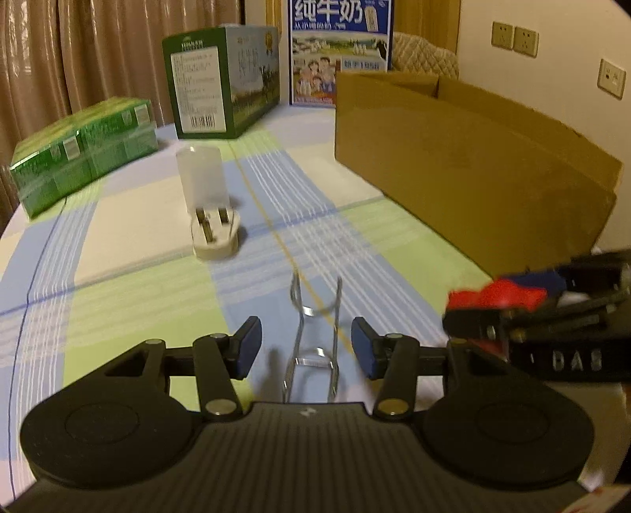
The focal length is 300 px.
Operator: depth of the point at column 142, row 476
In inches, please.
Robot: 1.4 in
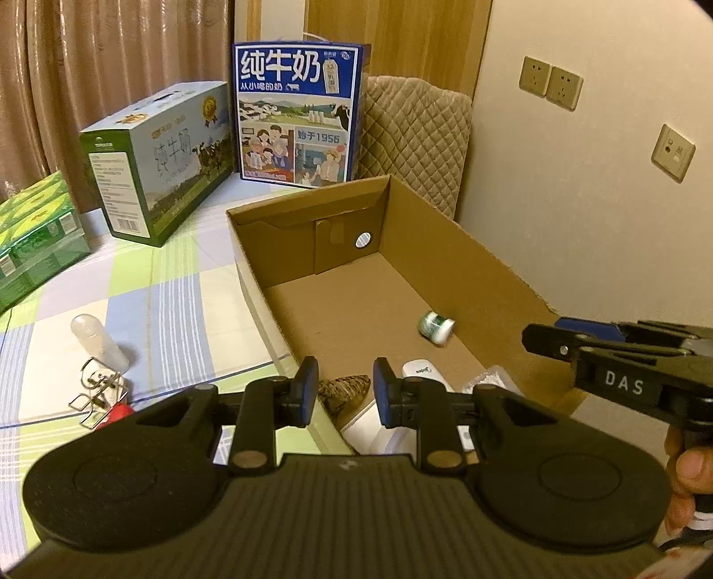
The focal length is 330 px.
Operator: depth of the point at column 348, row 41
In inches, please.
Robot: 21.8 in
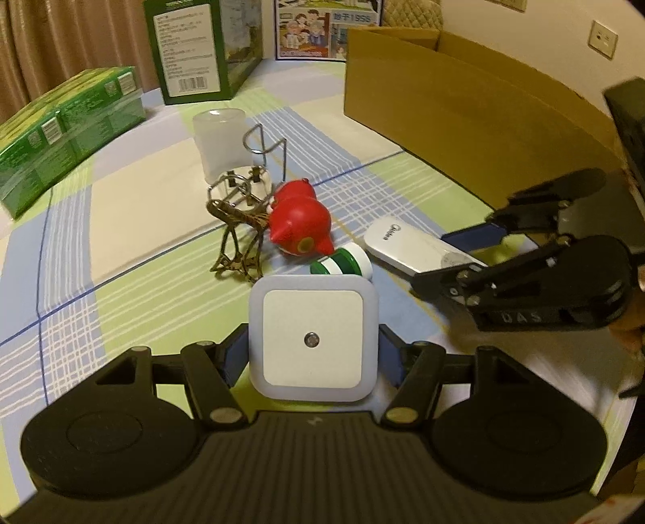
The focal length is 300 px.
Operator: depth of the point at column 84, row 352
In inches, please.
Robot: 6.8 in
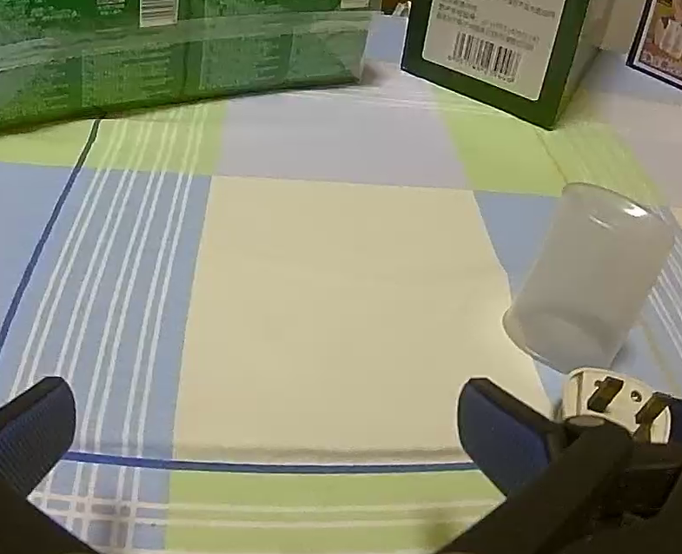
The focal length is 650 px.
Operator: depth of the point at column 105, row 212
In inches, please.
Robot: 11.7 in
